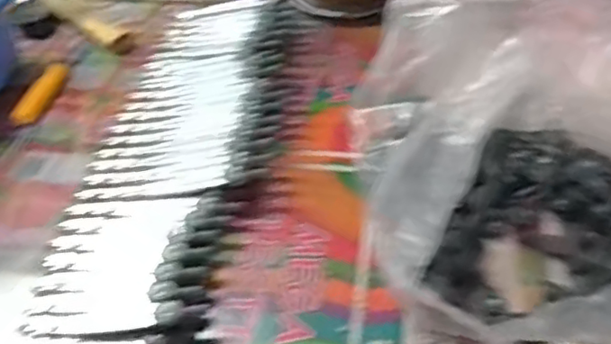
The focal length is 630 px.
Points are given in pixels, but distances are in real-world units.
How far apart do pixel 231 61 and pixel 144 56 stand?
98mm

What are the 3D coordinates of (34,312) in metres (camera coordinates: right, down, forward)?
(-0.164, 0.085, 0.404)

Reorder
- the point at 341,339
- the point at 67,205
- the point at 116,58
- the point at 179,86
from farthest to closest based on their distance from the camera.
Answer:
1. the point at 116,58
2. the point at 179,86
3. the point at 67,205
4. the point at 341,339

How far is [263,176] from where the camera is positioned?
0.458 meters

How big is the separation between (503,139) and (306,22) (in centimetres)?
23.1

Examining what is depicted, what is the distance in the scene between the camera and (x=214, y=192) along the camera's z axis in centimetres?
44.4

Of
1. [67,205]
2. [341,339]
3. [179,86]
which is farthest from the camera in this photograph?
[179,86]

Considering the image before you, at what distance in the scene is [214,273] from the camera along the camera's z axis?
0.414 metres

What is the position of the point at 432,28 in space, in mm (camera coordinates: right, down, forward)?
(98, -111, 473)

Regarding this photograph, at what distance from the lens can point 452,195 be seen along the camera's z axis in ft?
1.323

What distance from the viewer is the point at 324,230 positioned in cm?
44.6

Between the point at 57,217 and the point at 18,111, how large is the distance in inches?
4.99

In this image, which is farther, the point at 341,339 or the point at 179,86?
the point at 179,86

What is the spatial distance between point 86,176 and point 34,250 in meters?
0.065

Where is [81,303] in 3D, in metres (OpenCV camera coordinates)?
(-0.137, 0.080, 0.405)

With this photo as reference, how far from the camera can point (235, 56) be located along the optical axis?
55.6cm

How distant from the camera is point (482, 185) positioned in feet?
1.404

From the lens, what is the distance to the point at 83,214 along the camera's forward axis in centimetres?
45.9

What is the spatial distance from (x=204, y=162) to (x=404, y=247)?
0.528 feet

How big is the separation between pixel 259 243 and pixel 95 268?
106mm

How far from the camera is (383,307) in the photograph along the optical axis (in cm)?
39.5

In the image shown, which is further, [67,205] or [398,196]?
[67,205]
